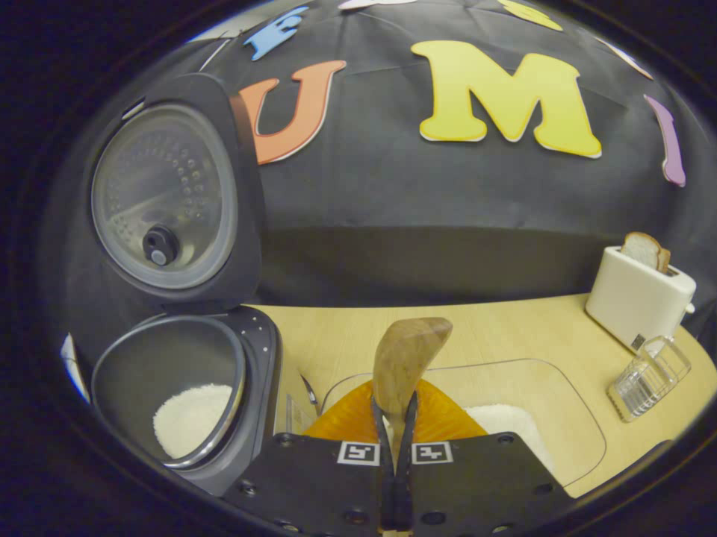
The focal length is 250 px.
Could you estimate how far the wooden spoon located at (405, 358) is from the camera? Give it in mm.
99 millimeters
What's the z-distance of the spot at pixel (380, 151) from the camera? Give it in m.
0.403 meters
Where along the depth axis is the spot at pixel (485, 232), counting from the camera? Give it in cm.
39.5 centimeters
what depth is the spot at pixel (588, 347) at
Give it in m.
0.258 meters
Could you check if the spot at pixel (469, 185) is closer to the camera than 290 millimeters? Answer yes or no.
no
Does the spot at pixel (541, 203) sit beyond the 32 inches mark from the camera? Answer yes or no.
no
